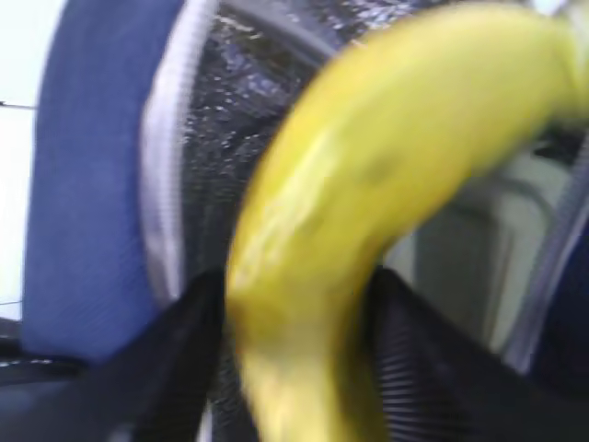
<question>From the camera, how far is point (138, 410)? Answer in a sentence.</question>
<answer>The scene depth at point (138, 410) is 73 millimetres.</answer>
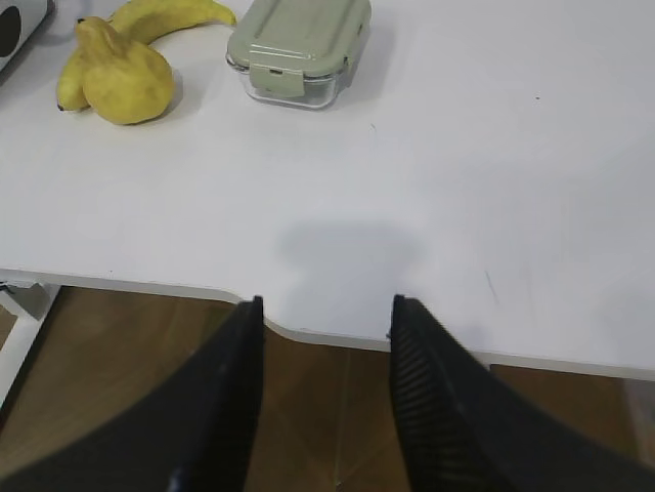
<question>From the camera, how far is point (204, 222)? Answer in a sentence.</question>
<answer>The scene depth at point (204, 222) is 384 millimetres.</answer>
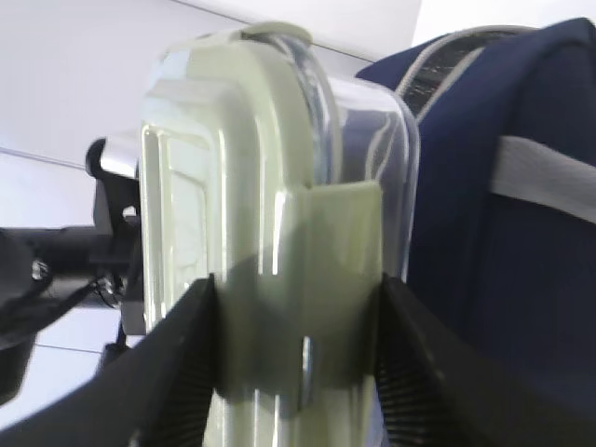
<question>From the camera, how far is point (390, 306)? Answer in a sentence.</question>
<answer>The scene depth at point (390, 306) is 98 millimetres.</answer>
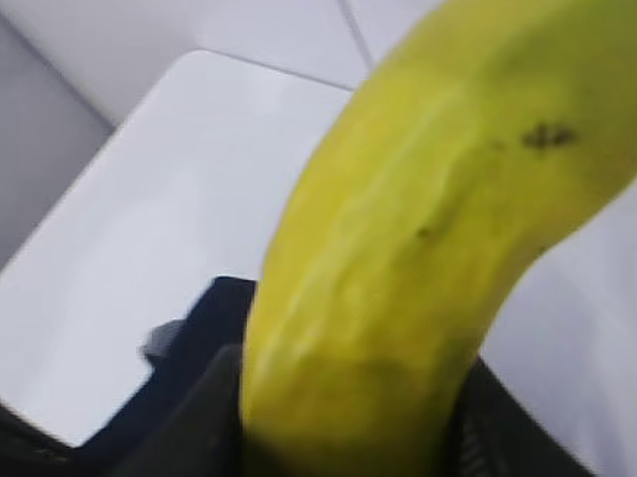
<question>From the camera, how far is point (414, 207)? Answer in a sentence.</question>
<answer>The scene depth at point (414, 207) is 86 millimetres.</answer>
